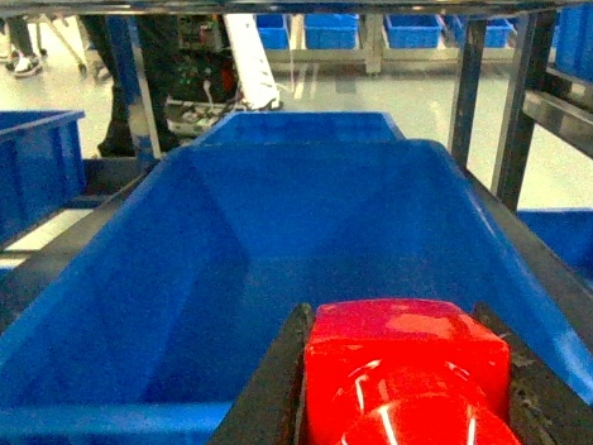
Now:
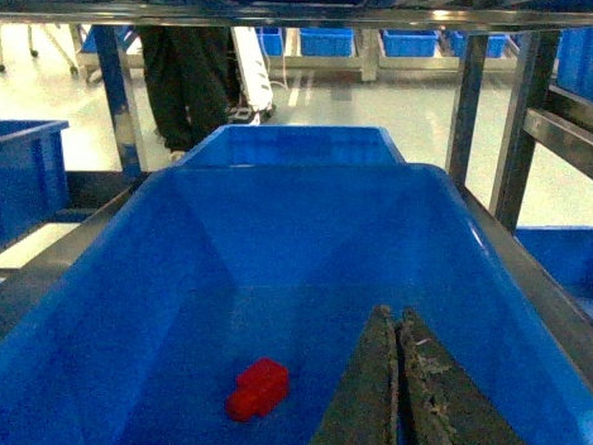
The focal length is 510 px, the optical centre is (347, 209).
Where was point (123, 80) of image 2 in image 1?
[136, 71]
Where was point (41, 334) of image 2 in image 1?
[81, 281]
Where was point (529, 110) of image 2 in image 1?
[527, 92]
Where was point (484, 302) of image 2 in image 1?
[478, 257]
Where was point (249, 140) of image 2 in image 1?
[258, 126]
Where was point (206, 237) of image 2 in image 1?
[220, 212]
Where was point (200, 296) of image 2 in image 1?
[215, 267]
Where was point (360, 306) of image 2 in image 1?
[366, 275]
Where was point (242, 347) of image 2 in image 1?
[255, 311]
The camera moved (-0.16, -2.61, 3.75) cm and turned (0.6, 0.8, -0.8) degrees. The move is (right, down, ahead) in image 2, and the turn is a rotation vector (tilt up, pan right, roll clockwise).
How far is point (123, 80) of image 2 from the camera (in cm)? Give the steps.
Match in image 1: (136, 71)
Lens distortion: small
With the camera's turn undone = (136, 71) rotated by (-0.6, -0.8, 0.8) degrees = (130, 73)
Parallax in x = 130 - 123 = 7 px, too small to triangulate
Estimated depth ≈ 95.3 cm
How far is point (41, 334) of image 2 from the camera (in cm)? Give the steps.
Match in image 1: (81, 281)
Lens distortion: small
With the camera's turn undone = (81, 281) rotated by (-0.6, -0.8, 0.8) degrees = (70, 283)
Parallax in y = 283 - 334 = -51 px
Pixels from centre = 283 - 209 = 74 px
Depth = (focal length * move down - pixels from centre * move ahead) / parallax = (510 * (-2.61) - 74 * 3.75) / (-51) = (-1331.1 - 277.5) / (-51) = -1608.6 / (-51) = 31.5 cm
